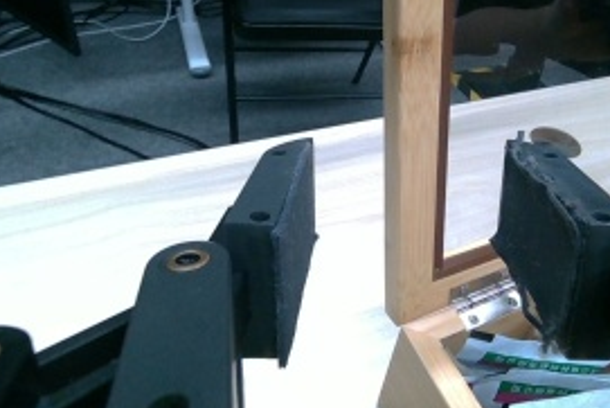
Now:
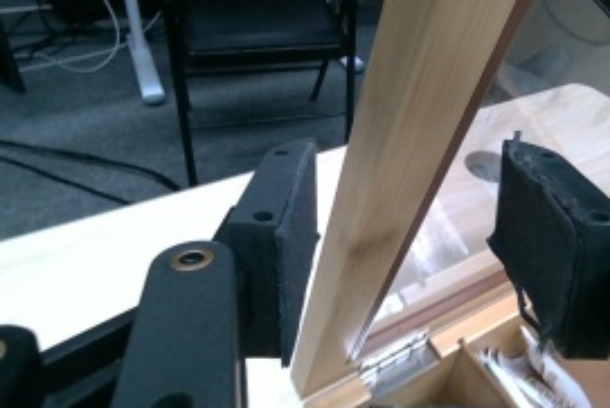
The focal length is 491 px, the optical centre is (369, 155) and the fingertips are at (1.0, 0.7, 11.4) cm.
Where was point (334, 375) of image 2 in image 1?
[427, 308]
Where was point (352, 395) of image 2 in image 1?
[447, 324]
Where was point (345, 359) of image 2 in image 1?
[437, 294]
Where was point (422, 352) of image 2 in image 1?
[511, 294]
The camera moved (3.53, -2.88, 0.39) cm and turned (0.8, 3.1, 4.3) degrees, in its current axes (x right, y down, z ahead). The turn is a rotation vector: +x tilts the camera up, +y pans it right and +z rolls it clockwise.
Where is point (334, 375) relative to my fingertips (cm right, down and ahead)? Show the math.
Same point in image 1: (427, 308)
Lens distortion: small
Without the rotation = (427, 308) rotated by (-0.8, -3.1, -4.3) degrees = (412, 311)
Parallax in x = 412 − 334 = 78 px
Pixels from centre = 412 − 369 = 43 px
Depth = (focal length × move right − pixels from centre × move ahead) ÷ parallax = (491 × 3.53 − 43 × 0.39) ÷ 78 = (1733.23 − 16.77) ÷ 78 = 1716.46 ÷ 78 = 22.0 cm
Right of the camera = (x − centre x) × depth ÷ focal length = (334 − 369) × 22.0 ÷ 491 = -1.6 cm
Down from the camera = (y − centre y) × depth ÷ focal length = (375 − 155) × 22.0 ÷ 491 = 9.9 cm
From the fingertips = (right, down, depth) − fingertips = (-1.6, 9.9, 22.0) − (1.0, 0.7, 11.4) = (-2.6, 9.2, 10.6) cm
Between the fingers? no
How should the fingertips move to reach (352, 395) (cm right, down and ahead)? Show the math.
Same point in image 1: (447, 324)
Lens distortion: small
Without the rotation = (447, 324) rotated by (-0.8, -3.1, -4.3) degrees = (433, 325)
Parallax in x = 433 − 352 = 81 px
Pixels from centre = 433 − 369 = 64 px
Depth = (focal length × move right − pixels from centre × move ahead) ÷ parallax = (491 × 3.53 − 64 × 0.39) ÷ 81 = (1733.23 − 24.96) ÷ 81 = 1708.27 ÷ 81 = 21.1 cm
Right of the camera = (x − centre x) × depth ÷ focal length = (352 − 369) × 21.1 ÷ 491 = -0.7 cm
Down from the camera = (y − centre y) × depth ÷ focal length = (395 − 155) × 21.1 ÷ 491 = 10.3 cm
From the fingertips = (right, down, depth) − fingertips = (-0.7, 10.3, 21.1) − (1.0, 0.7, 11.4) = (-1.7, 9.6, 9.7) cm
Between the fingers? no
